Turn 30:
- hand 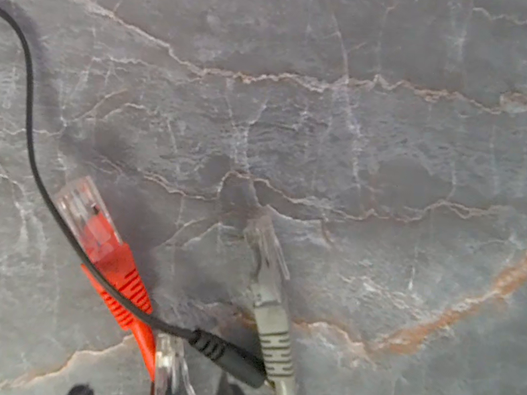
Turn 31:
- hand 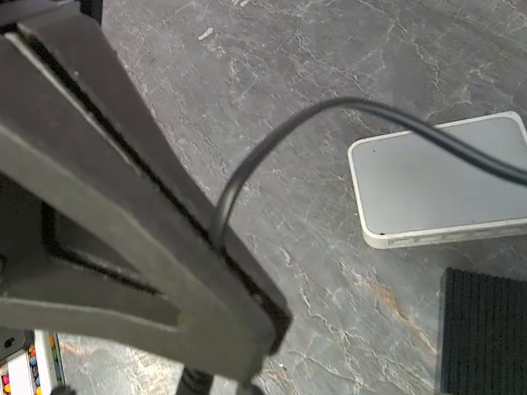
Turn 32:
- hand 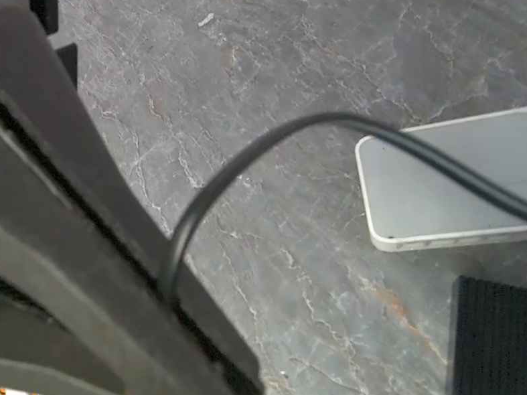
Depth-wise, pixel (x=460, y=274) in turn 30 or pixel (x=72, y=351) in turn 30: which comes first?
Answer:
pixel (x=72, y=351) in turn 30
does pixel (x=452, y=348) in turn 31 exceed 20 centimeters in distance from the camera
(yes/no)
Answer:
Yes
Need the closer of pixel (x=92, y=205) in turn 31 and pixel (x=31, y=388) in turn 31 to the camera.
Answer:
pixel (x=92, y=205) in turn 31
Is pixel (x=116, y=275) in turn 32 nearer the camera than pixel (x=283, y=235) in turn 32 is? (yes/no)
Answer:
Yes
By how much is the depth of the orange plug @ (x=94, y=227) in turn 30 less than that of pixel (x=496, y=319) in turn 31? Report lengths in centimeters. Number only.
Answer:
16.1
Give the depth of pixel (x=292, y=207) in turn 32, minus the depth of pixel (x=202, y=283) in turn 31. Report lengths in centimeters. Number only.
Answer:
26.7
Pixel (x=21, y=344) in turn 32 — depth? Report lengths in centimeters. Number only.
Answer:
8.1
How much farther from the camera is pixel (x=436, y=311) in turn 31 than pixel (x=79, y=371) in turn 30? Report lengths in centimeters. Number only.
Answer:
19.0
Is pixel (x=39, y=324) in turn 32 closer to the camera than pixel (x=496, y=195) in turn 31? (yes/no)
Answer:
Yes
